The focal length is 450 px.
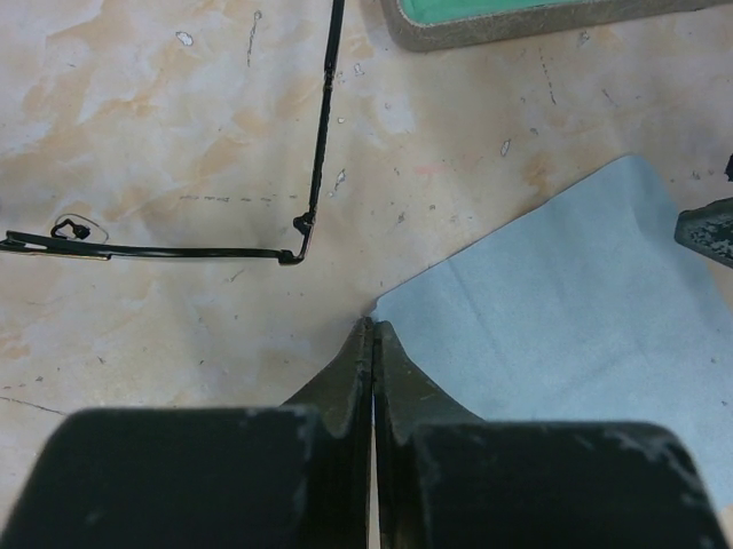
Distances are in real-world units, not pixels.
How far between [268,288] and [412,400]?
0.08 metres

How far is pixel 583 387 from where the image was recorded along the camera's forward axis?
0.16 m

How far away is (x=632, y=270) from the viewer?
0.545 ft

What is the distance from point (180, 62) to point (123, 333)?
0.09 metres

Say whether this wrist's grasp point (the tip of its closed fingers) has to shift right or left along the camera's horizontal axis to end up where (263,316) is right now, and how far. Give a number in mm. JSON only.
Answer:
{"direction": "left", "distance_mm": 37}

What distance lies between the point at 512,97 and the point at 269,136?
0.288 ft

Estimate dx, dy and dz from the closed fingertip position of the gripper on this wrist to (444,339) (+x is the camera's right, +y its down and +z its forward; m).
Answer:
(0.024, 0.003, 0.007)

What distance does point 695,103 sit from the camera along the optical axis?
0.17 meters

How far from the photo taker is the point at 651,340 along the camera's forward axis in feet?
0.55

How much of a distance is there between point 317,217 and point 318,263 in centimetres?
1.5

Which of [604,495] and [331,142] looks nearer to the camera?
[604,495]

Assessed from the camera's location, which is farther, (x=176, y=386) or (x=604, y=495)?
(x=176, y=386)

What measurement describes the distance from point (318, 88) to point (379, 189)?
0.04 meters

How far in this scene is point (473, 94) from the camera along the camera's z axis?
6.26 inches

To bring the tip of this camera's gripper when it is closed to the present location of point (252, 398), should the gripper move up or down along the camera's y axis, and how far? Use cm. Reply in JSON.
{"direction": "down", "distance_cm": 2.2}

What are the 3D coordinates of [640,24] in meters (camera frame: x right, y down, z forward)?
(0.102, -0.096, 0.168)

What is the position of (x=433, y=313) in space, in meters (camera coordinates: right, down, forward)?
(0.021, 0.013, 0.156)

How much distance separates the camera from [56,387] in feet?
0.46

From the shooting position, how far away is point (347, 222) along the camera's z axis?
153 millimetres

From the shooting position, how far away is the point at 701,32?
0.562ft

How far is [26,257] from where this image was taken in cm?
13.9

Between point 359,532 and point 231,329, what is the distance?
3.45 inches

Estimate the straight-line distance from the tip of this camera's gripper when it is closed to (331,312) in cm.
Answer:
1.6

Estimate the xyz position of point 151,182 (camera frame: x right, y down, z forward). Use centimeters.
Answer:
(-7.2, -3.0, 14.4)
